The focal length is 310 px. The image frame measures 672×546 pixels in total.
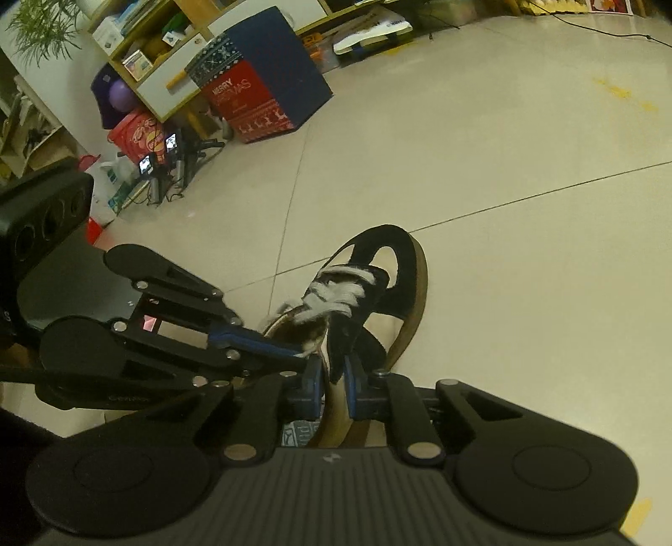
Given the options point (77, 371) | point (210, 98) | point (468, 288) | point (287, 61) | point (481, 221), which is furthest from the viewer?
point (210, 98)

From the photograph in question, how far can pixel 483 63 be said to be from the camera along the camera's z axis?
1.623ft

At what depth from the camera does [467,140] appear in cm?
36.4

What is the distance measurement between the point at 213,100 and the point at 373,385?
84.6 centimetres

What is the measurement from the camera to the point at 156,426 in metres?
0.061

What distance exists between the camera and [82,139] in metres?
1.204

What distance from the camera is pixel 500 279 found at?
0.239 m

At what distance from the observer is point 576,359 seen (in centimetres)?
17.0

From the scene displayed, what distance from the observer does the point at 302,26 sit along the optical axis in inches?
30.33

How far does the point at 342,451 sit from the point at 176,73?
1.305 m

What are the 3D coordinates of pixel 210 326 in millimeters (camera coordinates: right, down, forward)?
(-71, 25, 174)

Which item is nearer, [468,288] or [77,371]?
[77,371]

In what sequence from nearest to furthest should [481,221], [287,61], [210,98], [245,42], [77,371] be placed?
[77,371]
[481,221]
[245,42]
[287,61]
[210,98]

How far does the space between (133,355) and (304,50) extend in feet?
2.620

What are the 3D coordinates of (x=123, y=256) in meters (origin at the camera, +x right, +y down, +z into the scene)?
(-0.138, -0.018, 0.174)

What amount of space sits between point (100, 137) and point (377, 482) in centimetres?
192.0

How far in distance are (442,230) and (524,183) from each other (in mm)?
113

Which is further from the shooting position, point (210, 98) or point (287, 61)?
point (210, 98)

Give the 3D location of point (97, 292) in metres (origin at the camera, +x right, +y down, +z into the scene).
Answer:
(-0.131, 0.005, 0.139)

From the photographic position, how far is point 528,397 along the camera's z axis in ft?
0.578

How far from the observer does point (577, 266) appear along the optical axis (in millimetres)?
204

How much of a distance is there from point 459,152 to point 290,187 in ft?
0.919

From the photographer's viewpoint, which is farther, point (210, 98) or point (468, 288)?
point (210, 98)
